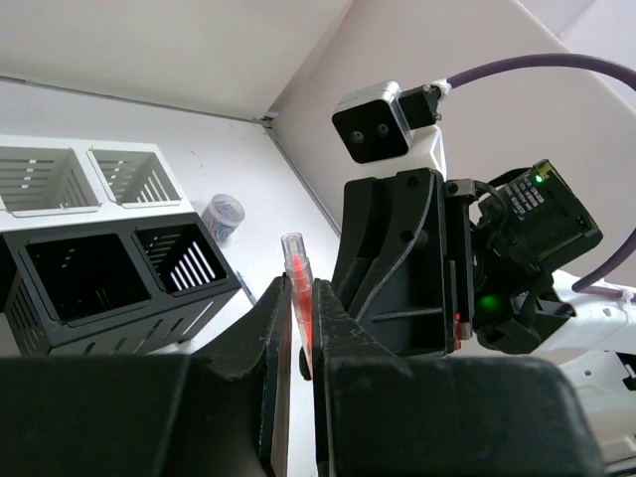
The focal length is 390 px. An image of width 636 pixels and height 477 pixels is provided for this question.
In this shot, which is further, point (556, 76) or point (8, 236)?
point (556, 76)

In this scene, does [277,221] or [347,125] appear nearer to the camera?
[347,125]

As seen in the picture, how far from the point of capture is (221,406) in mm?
48

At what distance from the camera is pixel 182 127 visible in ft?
2.463

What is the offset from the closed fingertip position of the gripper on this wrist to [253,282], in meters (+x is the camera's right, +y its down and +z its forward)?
(-0.101, 0.046, 0.474)

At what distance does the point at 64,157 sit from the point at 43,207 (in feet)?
0.248

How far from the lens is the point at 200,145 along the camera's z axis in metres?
0.753

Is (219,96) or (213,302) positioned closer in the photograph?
(213,302)

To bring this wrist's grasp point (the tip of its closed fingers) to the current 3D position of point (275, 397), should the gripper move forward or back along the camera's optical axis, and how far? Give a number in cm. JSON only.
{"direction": "back", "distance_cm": 7.3}

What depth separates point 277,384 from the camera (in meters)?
0.078

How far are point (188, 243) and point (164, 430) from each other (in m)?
0.436

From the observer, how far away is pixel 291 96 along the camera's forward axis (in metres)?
1.010

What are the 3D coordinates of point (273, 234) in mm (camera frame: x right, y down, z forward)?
(-88, -19, 731)

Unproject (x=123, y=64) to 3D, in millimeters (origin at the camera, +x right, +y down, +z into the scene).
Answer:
(-335, -306, 655)

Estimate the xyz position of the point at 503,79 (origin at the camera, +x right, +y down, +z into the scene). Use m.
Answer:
(0.338, -0.304, 0.714)

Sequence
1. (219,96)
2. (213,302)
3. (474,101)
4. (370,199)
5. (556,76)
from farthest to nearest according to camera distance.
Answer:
(219,96) → (474,101) → (556,76) → (213,302) → (370,199)

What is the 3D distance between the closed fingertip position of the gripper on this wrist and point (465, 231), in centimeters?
11.1

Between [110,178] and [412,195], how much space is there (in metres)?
0.388

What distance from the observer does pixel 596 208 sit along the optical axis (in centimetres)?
66.0

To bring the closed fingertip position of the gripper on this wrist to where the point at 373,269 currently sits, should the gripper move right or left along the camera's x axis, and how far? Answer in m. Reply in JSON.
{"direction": "right", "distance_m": 0.031}

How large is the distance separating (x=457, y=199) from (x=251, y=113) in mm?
824

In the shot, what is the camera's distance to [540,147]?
2.286ft

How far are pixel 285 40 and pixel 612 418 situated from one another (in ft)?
3.066

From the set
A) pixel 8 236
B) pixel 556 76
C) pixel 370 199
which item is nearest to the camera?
pixel 370 199

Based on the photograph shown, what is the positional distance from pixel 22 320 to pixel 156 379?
0.394m

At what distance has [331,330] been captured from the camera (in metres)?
0.092

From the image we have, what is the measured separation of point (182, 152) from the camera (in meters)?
0.707
